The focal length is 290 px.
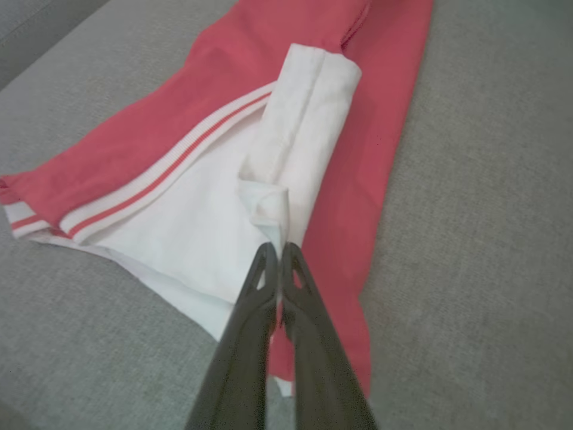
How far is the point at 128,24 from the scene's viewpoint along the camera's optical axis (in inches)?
9.47

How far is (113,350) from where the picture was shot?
0.127 meters

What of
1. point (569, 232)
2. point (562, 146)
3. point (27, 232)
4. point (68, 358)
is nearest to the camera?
point (68, 358)

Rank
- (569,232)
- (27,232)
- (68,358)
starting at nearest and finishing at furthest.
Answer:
(68,358) → (27,232) → (569,232)

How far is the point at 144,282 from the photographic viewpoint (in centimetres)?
14.2

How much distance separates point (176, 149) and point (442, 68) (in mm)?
196

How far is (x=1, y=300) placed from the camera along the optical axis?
0.136 metres

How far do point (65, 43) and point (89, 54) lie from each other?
3.7 cm

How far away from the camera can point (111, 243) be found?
147mm

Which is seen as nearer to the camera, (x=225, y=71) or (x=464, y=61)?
(x=225, y=71)

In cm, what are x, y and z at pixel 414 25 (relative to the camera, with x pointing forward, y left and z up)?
(22.0, -9.5, 14.0)

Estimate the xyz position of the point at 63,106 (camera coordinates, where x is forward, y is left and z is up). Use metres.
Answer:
(0.198, 0.157, 0.077)

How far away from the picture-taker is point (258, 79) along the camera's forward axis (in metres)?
0.186

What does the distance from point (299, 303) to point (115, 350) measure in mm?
105

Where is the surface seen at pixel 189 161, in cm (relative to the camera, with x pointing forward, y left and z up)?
(16.0, 5.3, 2.9)

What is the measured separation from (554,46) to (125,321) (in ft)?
1.265

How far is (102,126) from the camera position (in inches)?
6.93

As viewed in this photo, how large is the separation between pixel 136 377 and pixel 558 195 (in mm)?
264

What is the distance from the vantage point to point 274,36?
0.671ft

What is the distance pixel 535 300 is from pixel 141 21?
1.116 ft

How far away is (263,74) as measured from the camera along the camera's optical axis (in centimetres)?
18.7

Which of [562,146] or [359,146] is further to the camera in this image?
[562,146]

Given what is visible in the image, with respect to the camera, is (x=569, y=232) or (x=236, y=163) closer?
(x=236, y=163)
